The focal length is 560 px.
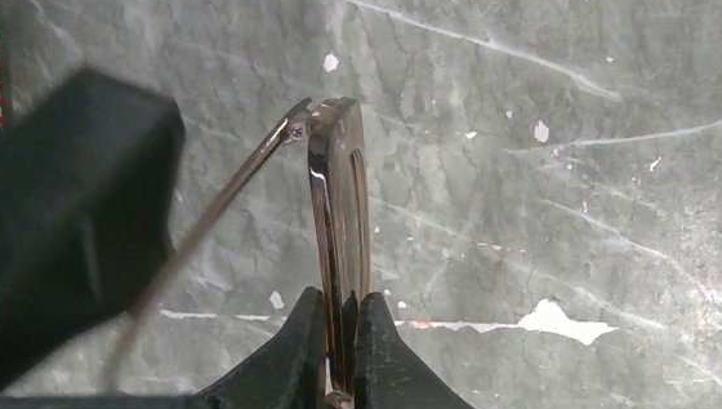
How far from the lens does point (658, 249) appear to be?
0.226m

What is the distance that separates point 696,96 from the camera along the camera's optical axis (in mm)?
217

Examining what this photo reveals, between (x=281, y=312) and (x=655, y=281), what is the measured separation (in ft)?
0.549

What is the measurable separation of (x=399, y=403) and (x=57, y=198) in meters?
0.058

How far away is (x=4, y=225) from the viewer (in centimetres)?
8.1

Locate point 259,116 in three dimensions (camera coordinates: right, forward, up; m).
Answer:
(-0.046, 0.258, 0.040)

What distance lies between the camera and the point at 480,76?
23.4 centimetres

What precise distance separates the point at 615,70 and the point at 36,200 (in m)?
0.212

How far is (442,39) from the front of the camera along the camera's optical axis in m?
0.236

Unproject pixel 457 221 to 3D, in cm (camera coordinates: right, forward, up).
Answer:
(4.2, 24.3, -0.8)

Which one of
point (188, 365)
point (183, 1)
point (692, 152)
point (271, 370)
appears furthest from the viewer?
point (188, 365)

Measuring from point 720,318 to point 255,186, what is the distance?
0.209 metres

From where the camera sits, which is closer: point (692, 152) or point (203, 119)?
point (692, 152)

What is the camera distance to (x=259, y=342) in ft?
0.890

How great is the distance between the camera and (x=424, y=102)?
0.790 feet

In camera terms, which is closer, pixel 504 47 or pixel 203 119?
pixel 504 47

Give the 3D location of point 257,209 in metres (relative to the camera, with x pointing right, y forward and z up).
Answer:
(-0.049, 0.264, -0.003)

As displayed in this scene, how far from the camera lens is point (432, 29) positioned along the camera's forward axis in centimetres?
23.7

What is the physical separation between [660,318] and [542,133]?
93 millimetres

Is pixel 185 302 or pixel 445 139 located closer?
pixel 445 139

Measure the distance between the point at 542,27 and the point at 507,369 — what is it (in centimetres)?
14.7

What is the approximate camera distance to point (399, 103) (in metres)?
0.243

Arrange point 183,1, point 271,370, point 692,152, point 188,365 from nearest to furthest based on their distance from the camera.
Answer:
point 271,370, point 692,152, point 183,1, point 188,365
